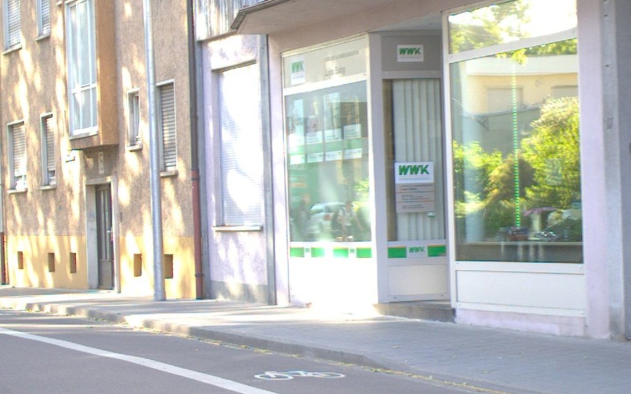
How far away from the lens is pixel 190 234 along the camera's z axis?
111 ft

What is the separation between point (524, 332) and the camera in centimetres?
2049

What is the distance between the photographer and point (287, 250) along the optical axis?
96.1ft

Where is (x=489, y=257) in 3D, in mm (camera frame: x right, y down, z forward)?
(1860, 646, 22834)

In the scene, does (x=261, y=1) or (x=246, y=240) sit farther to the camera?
(x=246, y=240)

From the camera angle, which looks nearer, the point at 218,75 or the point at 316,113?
the point at 316,113

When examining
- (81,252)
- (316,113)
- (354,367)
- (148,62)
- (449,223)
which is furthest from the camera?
(81,252)

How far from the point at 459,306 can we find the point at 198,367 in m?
5.41

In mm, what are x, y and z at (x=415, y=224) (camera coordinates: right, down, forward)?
(1207, 331, 25715)

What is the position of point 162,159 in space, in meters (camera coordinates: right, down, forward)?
(-2.54, -0.62, 35.37)

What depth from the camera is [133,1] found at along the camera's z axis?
121ft

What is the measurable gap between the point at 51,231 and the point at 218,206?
40.4 feet

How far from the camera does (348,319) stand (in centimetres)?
2360

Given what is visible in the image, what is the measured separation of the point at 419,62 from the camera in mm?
25635

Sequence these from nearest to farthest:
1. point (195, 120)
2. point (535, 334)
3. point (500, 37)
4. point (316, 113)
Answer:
1. point (535, 334)
2. point (500, 37)
3. point (316, 113)
4. point (195, 120)

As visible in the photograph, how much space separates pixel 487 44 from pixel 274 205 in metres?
8.17

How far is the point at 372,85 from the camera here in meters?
26.2

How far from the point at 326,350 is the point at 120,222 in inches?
731

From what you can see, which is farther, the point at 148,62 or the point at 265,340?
the point at 148,62

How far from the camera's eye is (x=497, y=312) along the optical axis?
22.6 metres

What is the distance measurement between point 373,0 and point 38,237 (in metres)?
20.9

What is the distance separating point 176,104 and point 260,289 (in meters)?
4.89

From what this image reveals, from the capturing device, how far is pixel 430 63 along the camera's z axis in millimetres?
25650
